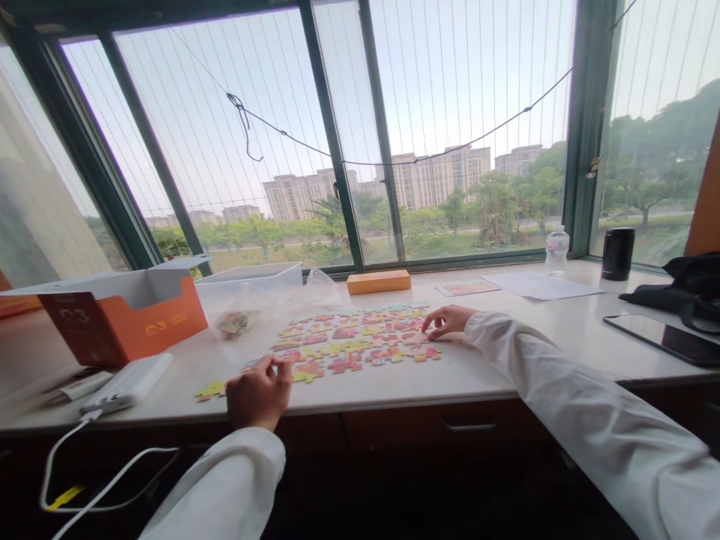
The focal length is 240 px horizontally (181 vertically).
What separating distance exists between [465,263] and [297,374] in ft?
2.92

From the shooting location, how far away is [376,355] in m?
0.45

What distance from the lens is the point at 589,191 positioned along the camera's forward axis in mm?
877

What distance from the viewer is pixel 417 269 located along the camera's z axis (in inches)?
41.42

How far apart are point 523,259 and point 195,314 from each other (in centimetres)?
125.4

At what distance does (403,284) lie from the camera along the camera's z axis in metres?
0.84

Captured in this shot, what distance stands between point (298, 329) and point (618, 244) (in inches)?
38.88

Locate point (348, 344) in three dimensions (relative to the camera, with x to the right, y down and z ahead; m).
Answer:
(-0.021, 0.208, 0.511)

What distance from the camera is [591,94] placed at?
72.6 centimetres

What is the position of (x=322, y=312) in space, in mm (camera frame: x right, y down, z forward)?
(-107, 166, 729)

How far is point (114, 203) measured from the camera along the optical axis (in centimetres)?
106.5

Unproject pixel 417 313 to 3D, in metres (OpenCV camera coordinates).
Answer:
(0.154, 0.152, 0.616)

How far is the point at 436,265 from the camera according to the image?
1.06 m

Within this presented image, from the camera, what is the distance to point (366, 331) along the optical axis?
556 millimetres

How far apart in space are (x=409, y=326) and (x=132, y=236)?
49.23 inches

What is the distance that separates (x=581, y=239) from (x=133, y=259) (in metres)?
1.97

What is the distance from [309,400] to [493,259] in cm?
97.0

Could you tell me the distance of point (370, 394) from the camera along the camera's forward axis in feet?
1.18
